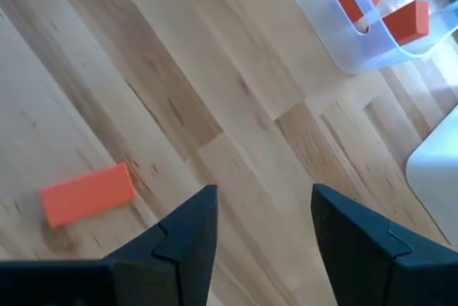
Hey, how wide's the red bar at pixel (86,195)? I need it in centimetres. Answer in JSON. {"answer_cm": 3.1}
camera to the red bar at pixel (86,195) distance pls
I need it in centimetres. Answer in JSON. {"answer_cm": 22.3}
